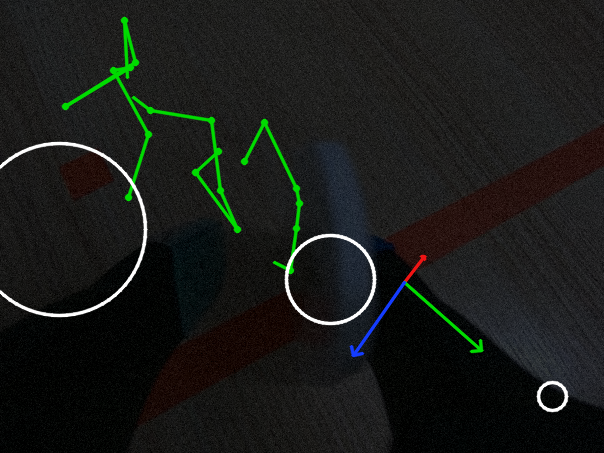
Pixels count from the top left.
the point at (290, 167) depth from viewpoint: 7 in.
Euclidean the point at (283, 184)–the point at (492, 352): 5 in.
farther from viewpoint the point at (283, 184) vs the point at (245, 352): The point at (283, 184).
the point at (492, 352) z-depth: 3 in.
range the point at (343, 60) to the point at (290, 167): 3 in.
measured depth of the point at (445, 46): 9 in.
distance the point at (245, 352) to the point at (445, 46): 8 in.
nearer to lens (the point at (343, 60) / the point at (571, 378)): The point at (571, 378).
